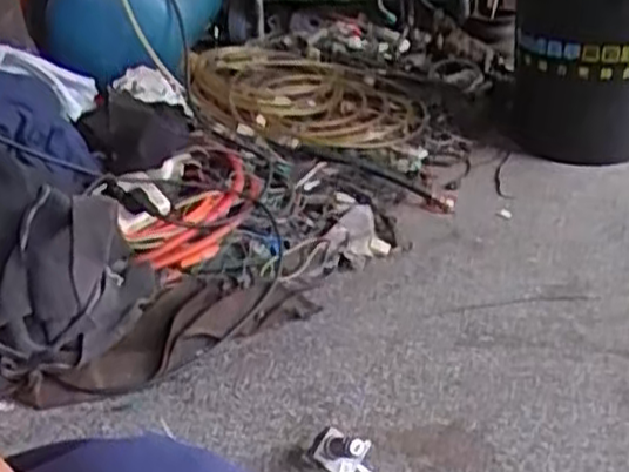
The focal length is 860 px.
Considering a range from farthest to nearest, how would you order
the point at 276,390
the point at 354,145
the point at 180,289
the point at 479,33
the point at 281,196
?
the point at 479,33 → the point at 354,145 → the point at 281,196 → the point at 180,289 → the point at 276,390

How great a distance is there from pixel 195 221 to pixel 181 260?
56 millimetres

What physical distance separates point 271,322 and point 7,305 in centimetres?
32.1

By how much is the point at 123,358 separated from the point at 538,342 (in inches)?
20.13

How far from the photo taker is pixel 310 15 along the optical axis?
1.679 m

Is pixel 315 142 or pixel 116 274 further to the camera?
pixel 315 142

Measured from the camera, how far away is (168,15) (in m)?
1.434

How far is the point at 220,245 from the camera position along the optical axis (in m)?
1.196

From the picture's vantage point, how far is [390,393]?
3.295ft

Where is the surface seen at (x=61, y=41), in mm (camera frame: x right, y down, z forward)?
(-441, -339, 1499)

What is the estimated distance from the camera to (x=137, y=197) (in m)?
1.153

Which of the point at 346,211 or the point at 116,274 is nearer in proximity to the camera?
the point at 116,274

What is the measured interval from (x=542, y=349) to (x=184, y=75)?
2.505ft

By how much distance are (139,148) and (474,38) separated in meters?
0.694

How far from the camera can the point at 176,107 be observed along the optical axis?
1423 mm

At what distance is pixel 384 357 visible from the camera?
3.497ft

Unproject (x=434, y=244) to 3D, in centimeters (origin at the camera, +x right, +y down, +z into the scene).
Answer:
(18.1, 1.3, 129.3)

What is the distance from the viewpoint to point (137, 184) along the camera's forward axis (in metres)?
1.158

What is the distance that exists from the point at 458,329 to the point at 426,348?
6.1 cm

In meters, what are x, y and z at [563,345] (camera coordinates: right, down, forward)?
(0.311, 0.137, 1.072)

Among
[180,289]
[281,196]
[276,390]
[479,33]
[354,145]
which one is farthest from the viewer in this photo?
[479,33]

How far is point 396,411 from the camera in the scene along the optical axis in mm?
975
